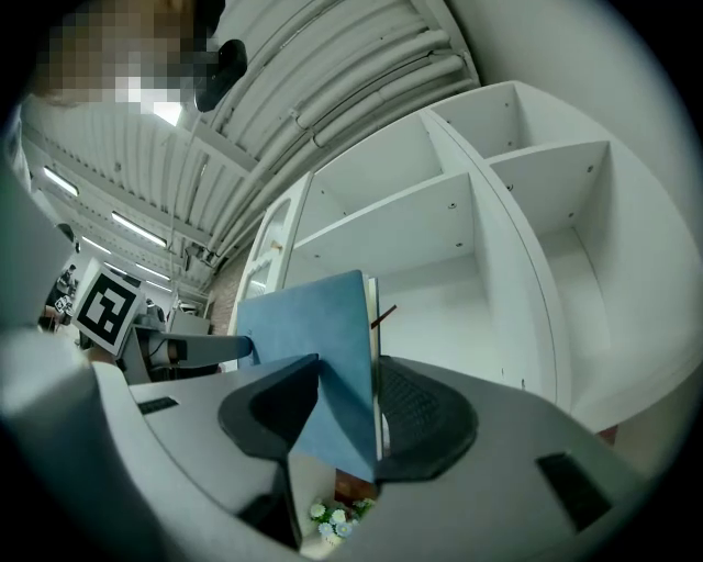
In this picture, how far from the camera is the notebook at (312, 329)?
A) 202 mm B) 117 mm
B)

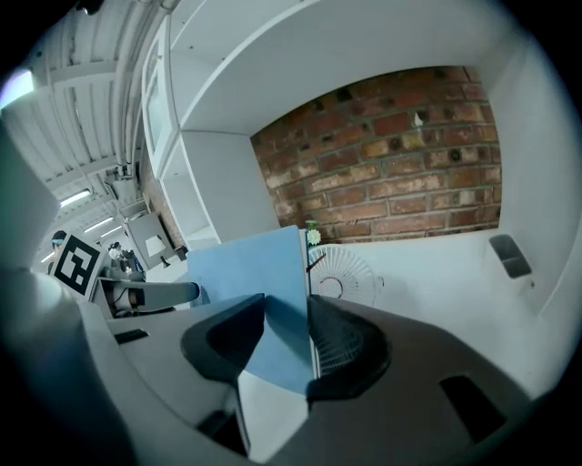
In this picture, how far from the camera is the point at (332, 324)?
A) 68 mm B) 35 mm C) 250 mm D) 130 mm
A)

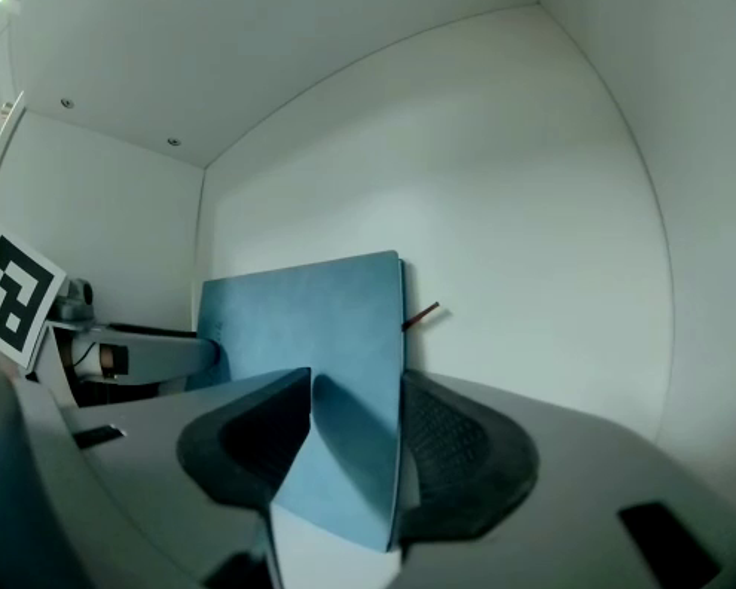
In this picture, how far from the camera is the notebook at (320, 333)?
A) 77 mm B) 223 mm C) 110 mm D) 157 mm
C)

